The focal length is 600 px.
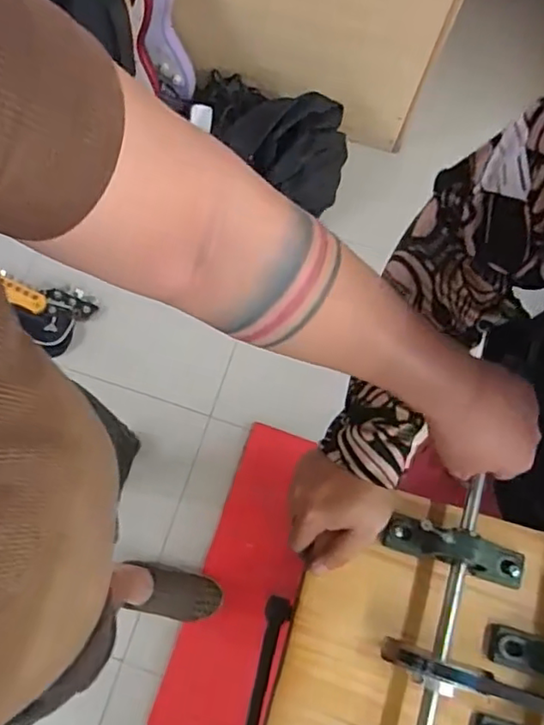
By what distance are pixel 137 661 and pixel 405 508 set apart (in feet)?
3.318

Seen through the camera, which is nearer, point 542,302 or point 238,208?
point 238,208

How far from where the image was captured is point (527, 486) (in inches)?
28.87

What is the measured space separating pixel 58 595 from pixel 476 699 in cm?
37.6

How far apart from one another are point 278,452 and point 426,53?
3.246 ft

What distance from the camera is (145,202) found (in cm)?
30.2

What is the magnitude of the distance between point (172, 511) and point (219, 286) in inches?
45.65

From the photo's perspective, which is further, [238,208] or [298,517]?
[298,517]

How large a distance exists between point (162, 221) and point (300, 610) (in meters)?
0.383

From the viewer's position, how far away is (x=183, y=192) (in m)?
0.306

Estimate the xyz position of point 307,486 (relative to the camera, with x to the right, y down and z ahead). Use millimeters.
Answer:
(29, 115, 544)

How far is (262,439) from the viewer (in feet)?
4.831

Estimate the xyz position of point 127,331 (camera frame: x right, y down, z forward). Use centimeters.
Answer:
(-38.5, -7.4, 154.1)

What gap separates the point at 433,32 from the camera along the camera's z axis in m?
1.397

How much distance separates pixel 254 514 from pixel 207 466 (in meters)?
0.164

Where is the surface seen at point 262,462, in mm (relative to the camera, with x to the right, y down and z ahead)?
(-33, 251, 1456)

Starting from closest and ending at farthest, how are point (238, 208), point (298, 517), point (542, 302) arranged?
point (238, 208) < point (298, 517) < point (542, 302)

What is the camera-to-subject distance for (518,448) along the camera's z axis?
53.1 centimetres

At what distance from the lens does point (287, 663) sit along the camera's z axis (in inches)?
20.60

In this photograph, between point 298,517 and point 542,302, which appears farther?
point 542,302

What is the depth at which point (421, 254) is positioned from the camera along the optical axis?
0.521m

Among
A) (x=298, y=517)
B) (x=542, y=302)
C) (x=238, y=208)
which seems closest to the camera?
(x=238, y=208)

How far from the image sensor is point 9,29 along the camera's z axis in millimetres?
229
